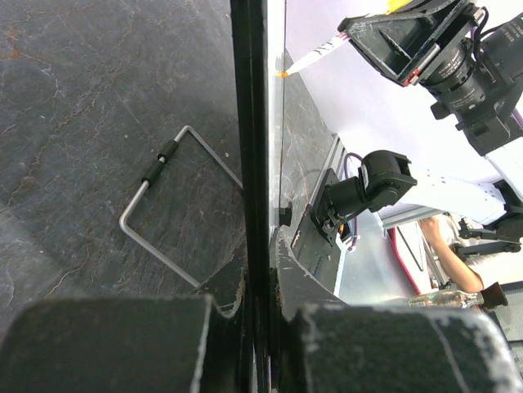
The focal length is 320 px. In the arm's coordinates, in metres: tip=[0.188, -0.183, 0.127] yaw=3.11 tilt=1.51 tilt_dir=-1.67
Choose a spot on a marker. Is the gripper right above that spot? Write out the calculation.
Marker: at (338, 40)
Spot straight below the gripper: (116, 295)
Gap right in the image ~ 0.082 m
Gap up in the image ~ 0.249 m
Image right, in the arm's axes = (cos(yaw), sin(yaw)) = (cos(3.11), sin(3.11)) = (-1.000, 0.032)
Image up, in the arm's axes = (-sin(yaw), cos(yaw)) = (-0.032, -1.000)
Move = gap right * image right + gap up * image up = 0.082 * (-1.000, 0.032) + 0.249 * (-0.032, -1.000) = (-0.090, -0.246) m
New position = tip + move = (0.188, -0.183) + (-0.090, -0.246) = (0.098, -0.429) m
Distance to move = sqrt((-0.090)**2 + (-0.246)**2) = 0.262 m
Lined up (within 0.02 m)? 0.262 >= 0.02, so no
